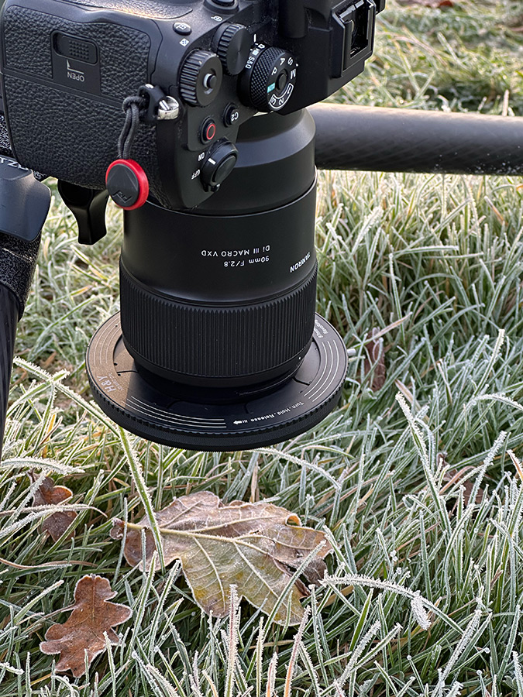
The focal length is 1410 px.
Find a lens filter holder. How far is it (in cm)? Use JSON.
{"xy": [217, 418], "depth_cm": 57.4}
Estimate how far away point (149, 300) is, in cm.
56.3
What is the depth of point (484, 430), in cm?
74.5
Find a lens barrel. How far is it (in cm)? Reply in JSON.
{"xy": [224, 309], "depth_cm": 55.4}
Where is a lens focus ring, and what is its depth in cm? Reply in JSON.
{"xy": [216, 331], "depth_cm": 55.7}
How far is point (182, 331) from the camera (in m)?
0.561
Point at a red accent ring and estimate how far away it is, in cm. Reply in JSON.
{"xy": [139, 176], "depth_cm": 49.1}
